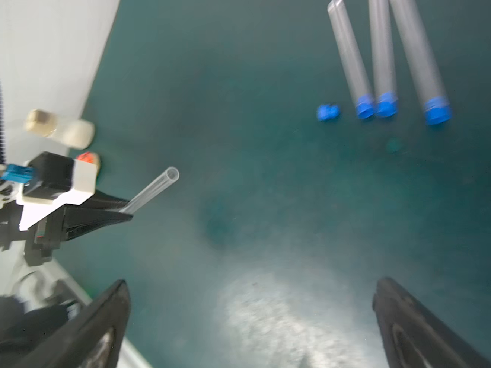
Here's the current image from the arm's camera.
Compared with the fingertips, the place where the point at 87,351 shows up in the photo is lower.
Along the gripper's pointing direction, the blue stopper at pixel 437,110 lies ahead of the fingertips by 16.7 centimetres.
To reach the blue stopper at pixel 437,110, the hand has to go right.
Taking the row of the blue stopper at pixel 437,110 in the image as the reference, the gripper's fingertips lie below it.
